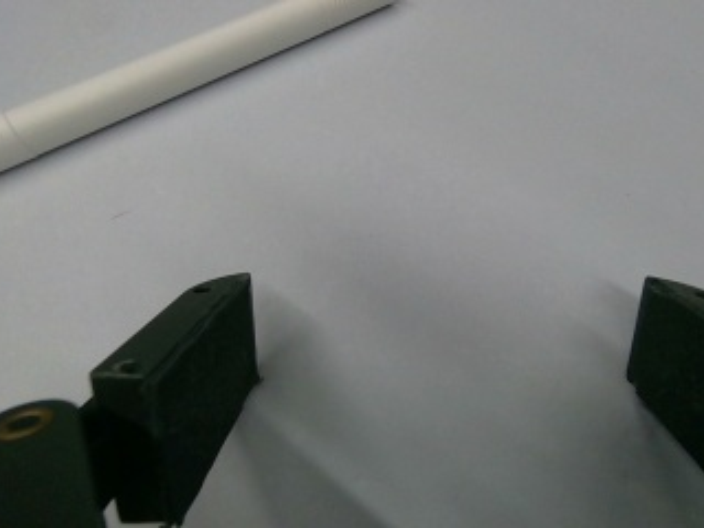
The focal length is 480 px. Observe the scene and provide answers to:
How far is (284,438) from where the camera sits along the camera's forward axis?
9.7 centimetres

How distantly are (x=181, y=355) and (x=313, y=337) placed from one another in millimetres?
45

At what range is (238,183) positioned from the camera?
0.424 ft

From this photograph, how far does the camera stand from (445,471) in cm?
9.1

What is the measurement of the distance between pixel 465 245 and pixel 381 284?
2.3 cm

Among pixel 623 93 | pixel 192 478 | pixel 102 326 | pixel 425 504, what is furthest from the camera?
pixel 623 93

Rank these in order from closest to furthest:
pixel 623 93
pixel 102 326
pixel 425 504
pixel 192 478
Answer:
1. pixel 192 478
2. pixel 425 504
3. pixel 102 326
4. pixel 623 93

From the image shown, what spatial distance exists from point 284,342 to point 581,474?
0.066 metres

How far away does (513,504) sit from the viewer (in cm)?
8.7

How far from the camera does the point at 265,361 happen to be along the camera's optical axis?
0.105 m

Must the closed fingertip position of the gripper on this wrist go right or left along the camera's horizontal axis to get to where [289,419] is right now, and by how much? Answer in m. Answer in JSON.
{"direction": "left", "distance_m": 0.032}

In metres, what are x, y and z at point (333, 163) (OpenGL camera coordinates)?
(-0.005, 0.027, -0.130)

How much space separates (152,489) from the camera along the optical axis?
6.2 cm

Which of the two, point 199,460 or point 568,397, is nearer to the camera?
point 199,460

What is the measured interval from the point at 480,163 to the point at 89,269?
102 mm

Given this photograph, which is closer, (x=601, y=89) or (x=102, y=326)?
(x=102, y=326)

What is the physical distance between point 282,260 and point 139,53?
9.3 cm

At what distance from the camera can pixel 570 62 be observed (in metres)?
0.142

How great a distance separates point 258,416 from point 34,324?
5.7 centimetres

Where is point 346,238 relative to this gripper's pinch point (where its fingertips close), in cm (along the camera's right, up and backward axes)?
(-2.0, 1.3, -0.7)

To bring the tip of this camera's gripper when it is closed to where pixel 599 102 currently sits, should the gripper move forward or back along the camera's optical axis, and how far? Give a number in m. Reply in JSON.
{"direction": "forward", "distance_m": 0.022}

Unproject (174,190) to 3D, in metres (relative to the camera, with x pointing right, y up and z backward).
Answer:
(-0.046, 0.019, -0.130)

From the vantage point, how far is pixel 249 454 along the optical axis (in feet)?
0.316

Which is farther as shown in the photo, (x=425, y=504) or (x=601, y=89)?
(x=601, y=89)

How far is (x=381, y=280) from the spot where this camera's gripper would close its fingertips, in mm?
12

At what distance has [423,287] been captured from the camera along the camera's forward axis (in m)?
0.110

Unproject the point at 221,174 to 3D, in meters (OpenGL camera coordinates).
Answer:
(-0.035, 0.024, -0.131)
